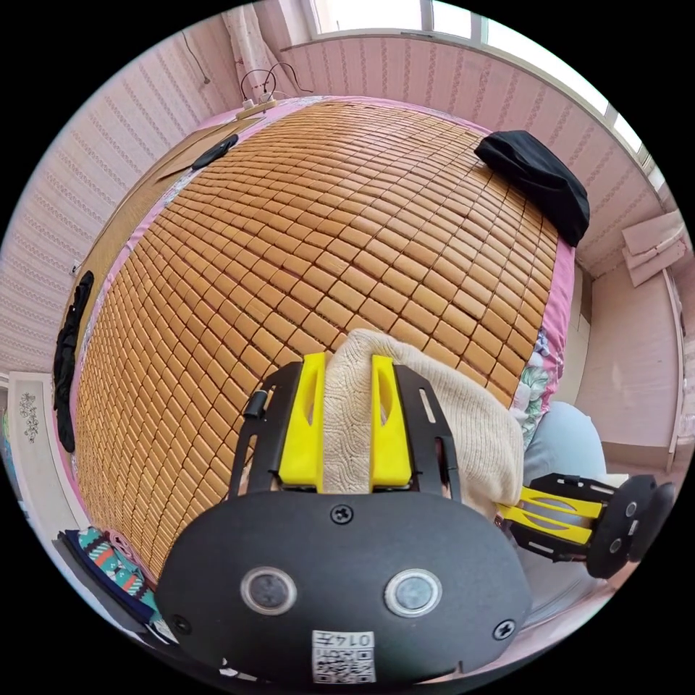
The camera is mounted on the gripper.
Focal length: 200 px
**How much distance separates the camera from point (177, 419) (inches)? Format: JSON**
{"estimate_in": 8.8}

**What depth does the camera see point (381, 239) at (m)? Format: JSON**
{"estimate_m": 0.234}

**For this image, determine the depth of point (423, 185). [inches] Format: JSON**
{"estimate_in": 9.8}

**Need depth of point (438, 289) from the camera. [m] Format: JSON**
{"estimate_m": 0.216}

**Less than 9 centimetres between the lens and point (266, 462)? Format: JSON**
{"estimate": true}

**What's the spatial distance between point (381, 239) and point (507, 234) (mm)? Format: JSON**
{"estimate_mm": 201}

